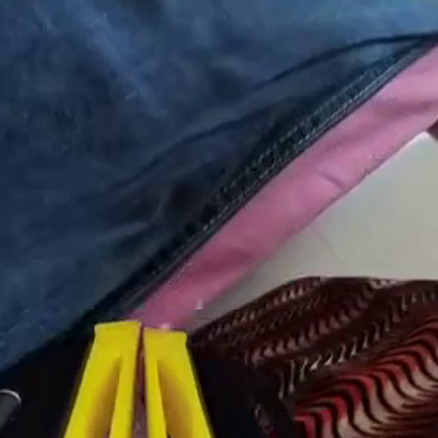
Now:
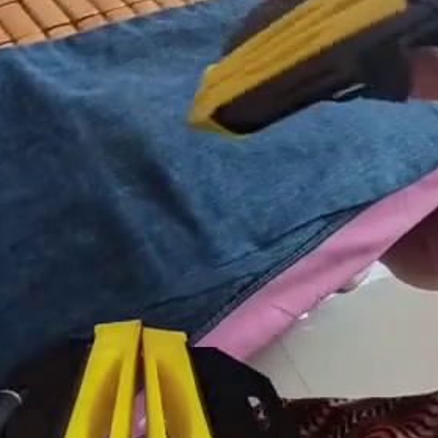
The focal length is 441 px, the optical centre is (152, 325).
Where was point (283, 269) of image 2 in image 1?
[329, 126]
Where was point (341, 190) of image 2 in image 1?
[404, 13]
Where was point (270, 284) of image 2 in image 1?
[313, 148]
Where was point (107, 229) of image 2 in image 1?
[80, 72]
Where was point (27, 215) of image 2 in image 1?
out of view
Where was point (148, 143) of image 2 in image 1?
out of view
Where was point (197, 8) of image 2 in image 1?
out of view
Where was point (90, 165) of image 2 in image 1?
out of view
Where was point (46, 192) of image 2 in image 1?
out of view
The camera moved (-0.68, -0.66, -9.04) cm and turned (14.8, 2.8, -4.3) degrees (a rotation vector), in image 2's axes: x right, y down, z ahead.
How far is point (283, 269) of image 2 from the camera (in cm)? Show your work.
Same point in image 1: (329, 126)
Lens distortion: too large to triangulate
Depth ≈ 36.4 cm
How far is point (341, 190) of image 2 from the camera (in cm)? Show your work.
Same point in image 1: (404, 13)
Lens distortion: too large to triangulate
Depth ≈ 37.9 cm
